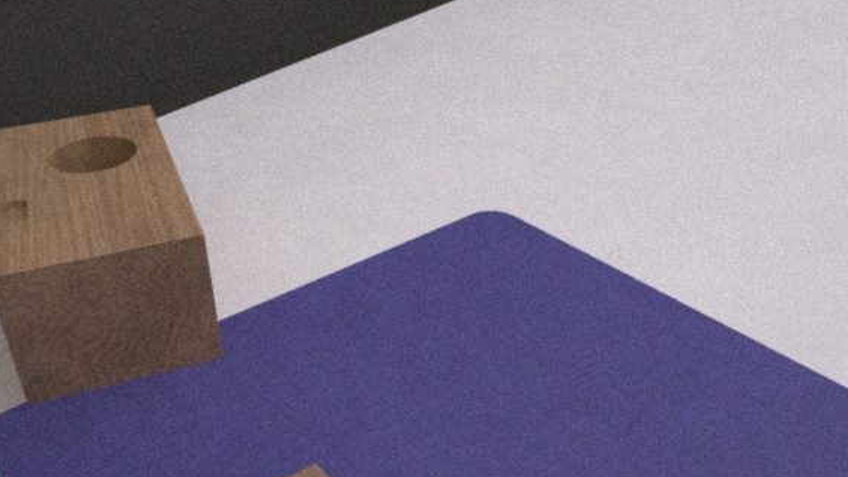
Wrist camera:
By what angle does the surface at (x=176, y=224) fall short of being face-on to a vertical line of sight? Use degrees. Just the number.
0
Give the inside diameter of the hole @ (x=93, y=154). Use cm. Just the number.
4.3
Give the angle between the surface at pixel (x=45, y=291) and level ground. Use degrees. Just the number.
90
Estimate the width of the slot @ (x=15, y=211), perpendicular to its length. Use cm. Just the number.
1.0
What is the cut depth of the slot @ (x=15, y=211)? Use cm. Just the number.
0.4
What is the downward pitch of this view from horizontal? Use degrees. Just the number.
31
